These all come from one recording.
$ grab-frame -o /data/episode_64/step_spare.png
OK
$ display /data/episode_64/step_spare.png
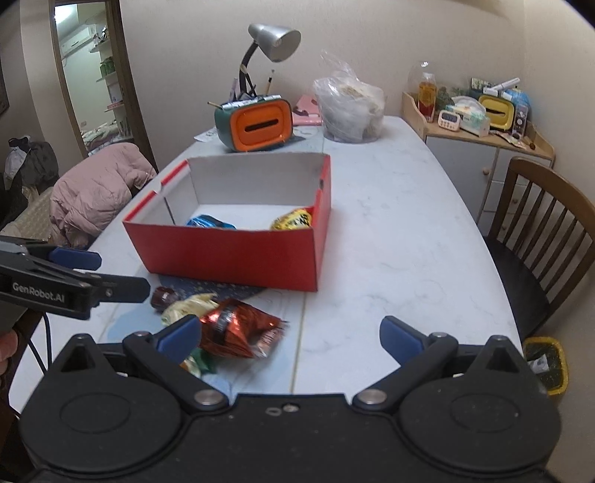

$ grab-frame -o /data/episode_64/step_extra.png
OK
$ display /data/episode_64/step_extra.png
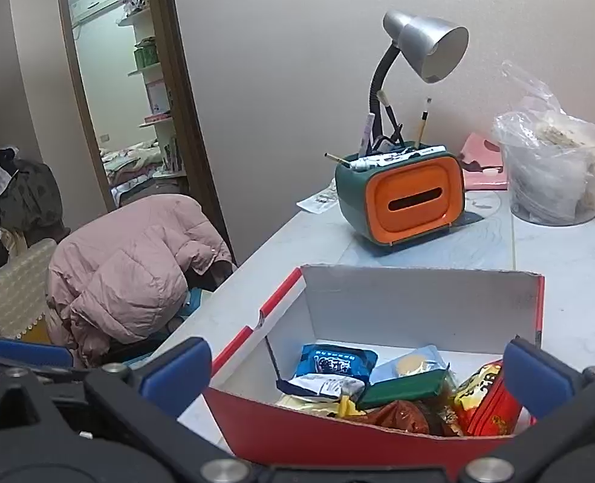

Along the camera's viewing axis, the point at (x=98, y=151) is 218.3 cm out.
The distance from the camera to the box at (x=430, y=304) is 47.2 cm.
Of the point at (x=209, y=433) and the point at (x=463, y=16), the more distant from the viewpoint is the point at (x=463, y=16).
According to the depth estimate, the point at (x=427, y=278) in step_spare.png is 35.9 cm from the camera.
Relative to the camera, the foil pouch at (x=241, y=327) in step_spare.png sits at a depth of 27.0 cm.
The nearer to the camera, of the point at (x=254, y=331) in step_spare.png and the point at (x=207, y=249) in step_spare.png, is the point at (x=254, y=331) in step_spare.png.
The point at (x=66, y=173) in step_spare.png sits 88.7 cm from the camera.
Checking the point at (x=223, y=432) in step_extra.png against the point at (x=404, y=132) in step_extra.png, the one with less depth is the point at (x=223, y=432) in step_extra.png.
